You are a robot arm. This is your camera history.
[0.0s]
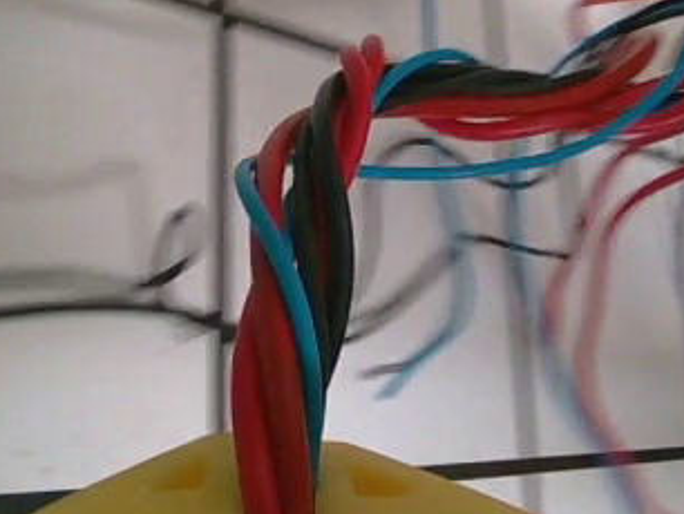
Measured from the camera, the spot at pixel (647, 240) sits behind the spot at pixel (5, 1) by 15.0 centimetres.
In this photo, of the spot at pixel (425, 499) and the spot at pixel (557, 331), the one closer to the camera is the spot at pixel (425, 499).
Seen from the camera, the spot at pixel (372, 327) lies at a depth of 21.0 centimetres.
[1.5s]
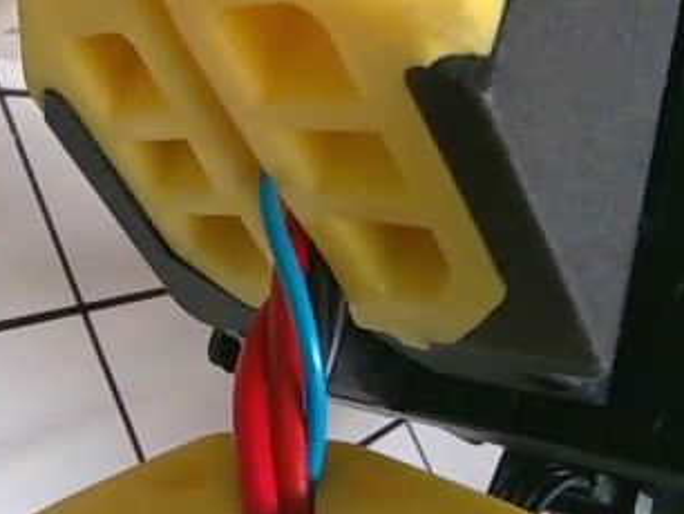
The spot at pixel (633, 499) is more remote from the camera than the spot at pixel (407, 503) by 7.1 centimetres.
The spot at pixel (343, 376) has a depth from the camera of 10.5 centimetres.
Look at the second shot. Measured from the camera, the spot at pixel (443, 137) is 6.8 centimetres away.
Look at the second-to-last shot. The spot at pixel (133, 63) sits 17.3 centimetres from the camera.
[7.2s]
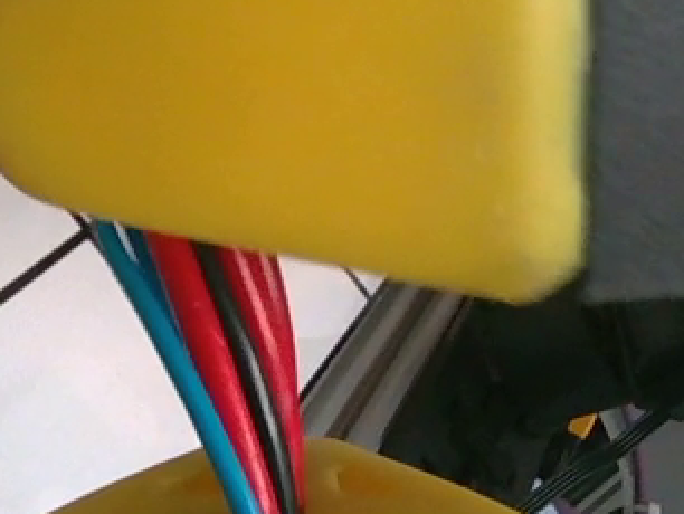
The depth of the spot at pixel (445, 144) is 4.8 centimetres.
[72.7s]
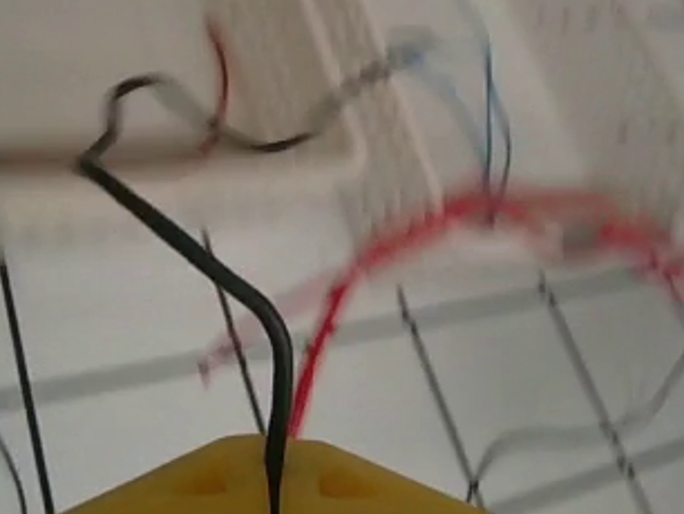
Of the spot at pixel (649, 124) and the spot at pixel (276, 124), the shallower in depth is the spot at pixel (276, 124).
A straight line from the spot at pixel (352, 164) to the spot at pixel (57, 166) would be 14.1 centimetres long.
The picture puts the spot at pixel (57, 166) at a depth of 40.9 centimetres.
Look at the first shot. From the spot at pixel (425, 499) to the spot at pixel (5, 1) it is 12.2 centimetres.
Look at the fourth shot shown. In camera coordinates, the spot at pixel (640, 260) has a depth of 57.8 centimetres.
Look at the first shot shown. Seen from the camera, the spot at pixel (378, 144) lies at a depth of 22.0 centimetres.
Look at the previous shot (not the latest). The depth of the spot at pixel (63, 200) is 5.5 centimetres.
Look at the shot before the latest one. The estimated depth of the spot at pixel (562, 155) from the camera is 4.7 centimetres.
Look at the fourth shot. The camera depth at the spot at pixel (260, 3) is 45.2 centimetres.
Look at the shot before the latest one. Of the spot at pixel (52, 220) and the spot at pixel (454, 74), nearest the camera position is the spot at pixel (454, 74).
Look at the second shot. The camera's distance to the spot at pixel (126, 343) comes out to 35.7 centimetres.
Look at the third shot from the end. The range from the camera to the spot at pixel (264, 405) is 8.1 centimetres.
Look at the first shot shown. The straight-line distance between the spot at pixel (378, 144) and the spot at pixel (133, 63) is 7.0 centimetres.
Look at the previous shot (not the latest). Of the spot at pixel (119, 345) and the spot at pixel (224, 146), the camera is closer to the spot at pixel (224, 146).
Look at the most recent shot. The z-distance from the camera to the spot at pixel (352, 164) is 39.0 centimetres.
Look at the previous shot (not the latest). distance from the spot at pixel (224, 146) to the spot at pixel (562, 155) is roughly 1.8 centimetres
